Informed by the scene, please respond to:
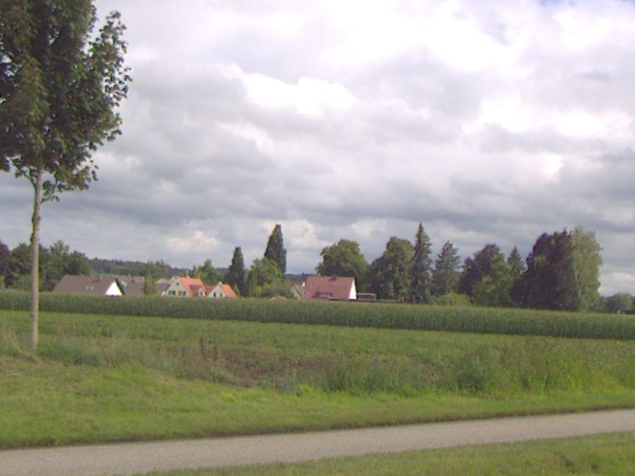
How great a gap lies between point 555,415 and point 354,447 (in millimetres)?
6141

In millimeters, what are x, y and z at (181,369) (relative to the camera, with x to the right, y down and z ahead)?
(-2523, 2336, 16470)

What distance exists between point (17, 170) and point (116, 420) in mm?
5350

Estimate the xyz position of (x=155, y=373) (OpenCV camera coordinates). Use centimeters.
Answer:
(-271, 218, 1489)

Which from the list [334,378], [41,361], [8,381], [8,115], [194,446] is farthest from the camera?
[334,378]

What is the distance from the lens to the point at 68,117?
1580cm

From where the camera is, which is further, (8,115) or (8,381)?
(8,115)

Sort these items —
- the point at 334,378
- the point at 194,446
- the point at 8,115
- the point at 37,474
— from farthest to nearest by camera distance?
the point at 334,378 > the point at 8,115 > the point at 194,446 > the point at 37,474

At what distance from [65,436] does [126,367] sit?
4.07 meters

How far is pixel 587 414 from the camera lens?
51.9 ft

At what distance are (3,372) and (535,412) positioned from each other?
912 cm

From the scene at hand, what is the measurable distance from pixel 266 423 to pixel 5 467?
193 inches

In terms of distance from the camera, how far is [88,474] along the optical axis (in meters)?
8.58

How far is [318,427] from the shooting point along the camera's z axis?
13025 mm

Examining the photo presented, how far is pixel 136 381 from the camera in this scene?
46.8 ft

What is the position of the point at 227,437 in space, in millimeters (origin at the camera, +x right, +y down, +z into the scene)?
(-1177, 2477, 11508)

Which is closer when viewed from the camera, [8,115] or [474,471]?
[474,471]

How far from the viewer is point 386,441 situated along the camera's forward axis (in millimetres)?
11825

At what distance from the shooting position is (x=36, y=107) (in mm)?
14843

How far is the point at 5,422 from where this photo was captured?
1127cm

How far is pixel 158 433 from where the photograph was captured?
1208 cm

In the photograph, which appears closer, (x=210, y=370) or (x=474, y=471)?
(x=474, y=471)

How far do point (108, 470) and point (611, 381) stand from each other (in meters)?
16.1
